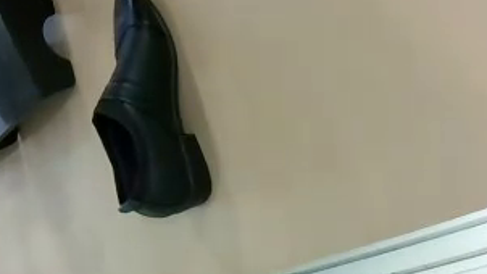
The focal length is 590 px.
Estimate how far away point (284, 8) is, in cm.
51.7
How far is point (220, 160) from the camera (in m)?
0.619
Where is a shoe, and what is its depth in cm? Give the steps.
Position in the image: (162, 179)
Endpoints: (94, 114), (176, 92)
Apparent size = √((176 - 94)² + (114 - 92)²) = 85 px
Real size ≈ 9.2 cm
Distance from the camera = focal length · real size / apparent size = 590 · 9.2 / 85 = 63.9 cm
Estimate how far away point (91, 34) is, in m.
0.763
